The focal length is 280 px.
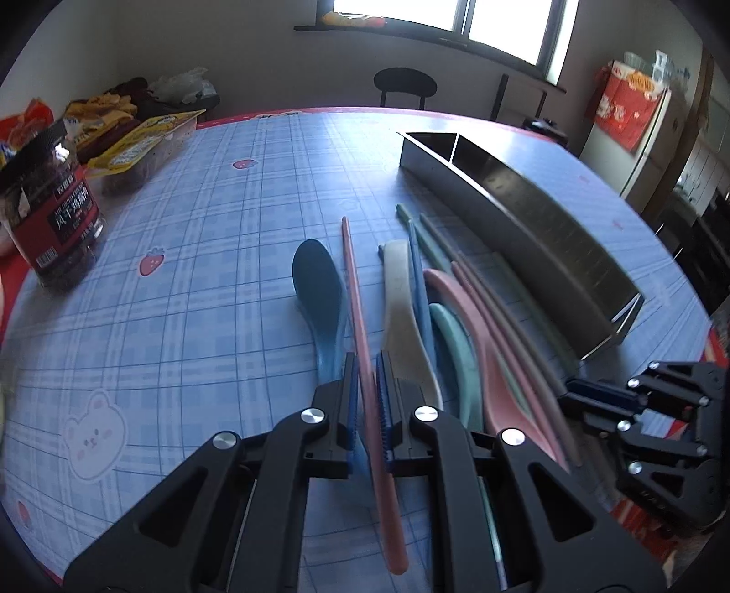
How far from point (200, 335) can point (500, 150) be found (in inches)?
19.36

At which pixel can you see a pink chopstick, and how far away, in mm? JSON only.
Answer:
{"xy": [360, 332], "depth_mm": 139}

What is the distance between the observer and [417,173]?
0.27 meters

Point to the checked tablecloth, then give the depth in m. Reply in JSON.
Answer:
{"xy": [205, 228], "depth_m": 0.202}

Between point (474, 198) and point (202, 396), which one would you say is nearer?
point (202, 396)

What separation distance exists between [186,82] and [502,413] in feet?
3.56

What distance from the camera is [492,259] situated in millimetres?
212

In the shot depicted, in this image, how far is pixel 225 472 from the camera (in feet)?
0.17

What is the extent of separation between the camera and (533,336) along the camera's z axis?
0.553 ft

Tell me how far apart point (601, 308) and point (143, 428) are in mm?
349

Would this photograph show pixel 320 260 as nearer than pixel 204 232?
Yes

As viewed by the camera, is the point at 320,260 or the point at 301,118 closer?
the point at 320,260

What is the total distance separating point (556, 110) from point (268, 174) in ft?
6.24

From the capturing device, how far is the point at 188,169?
0.26 m

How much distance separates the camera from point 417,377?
0.13m

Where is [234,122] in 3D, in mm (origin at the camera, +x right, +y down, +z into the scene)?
(-219, -287, 371)

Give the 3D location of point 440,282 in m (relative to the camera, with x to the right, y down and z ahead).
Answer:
(0.047, -0.006, 0.168)

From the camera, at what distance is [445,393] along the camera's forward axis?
0.14 metres

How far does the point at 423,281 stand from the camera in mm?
173
